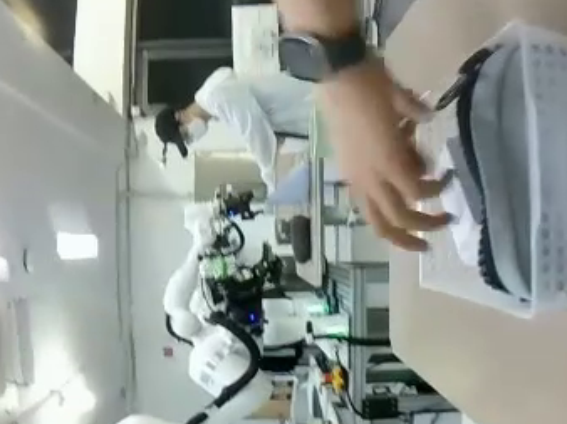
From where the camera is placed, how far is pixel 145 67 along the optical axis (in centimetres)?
502.9

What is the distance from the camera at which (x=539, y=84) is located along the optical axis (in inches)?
15.67

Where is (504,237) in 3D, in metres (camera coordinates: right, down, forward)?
(0.155, 0.015, 0.413)

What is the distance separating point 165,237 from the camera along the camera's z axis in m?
4.972

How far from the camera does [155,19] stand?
4.942 m

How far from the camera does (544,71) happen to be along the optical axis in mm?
399

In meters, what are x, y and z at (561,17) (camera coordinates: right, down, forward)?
(0.239, -0.175, 0.480)

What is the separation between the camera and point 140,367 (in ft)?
16.055

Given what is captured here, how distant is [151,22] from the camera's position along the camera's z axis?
4.950 meters

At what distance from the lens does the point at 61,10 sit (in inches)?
185.87

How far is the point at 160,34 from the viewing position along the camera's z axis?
496.4cm
